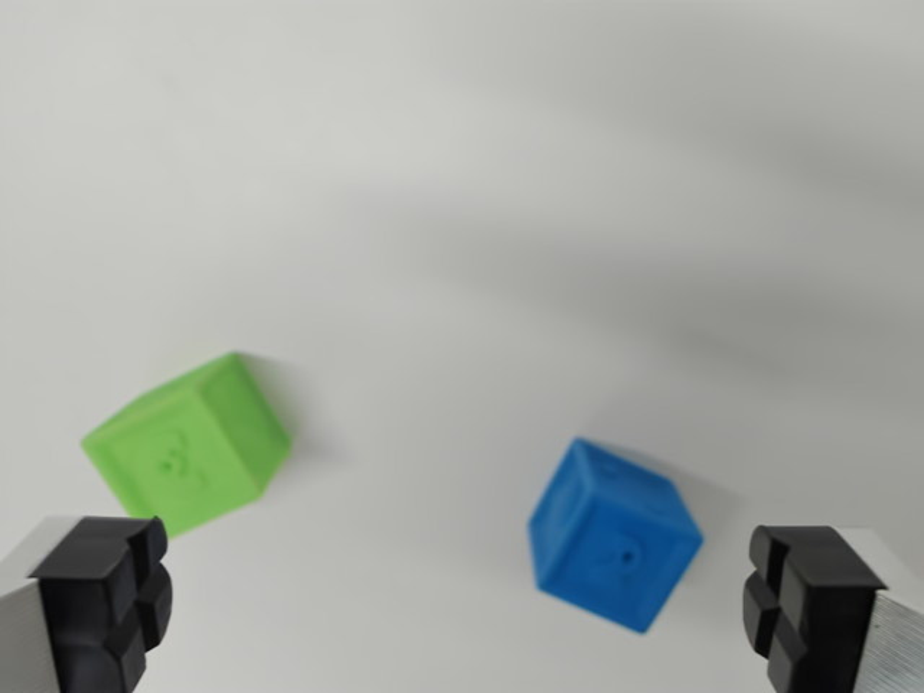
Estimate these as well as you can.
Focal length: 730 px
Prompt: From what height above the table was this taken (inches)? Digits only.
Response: 12.9

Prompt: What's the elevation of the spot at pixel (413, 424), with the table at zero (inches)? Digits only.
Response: 0.0

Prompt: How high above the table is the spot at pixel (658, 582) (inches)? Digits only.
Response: 2.1

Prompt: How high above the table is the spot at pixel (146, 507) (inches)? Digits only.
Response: 2.0

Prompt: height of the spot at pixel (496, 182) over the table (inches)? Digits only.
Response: 0.0

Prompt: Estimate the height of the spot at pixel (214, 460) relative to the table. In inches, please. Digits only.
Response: 2.0

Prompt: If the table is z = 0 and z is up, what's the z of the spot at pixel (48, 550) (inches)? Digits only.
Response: 9.6

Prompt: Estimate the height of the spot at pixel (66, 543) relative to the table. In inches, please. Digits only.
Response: 9.5

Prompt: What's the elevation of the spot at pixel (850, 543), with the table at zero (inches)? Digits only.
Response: 9.3

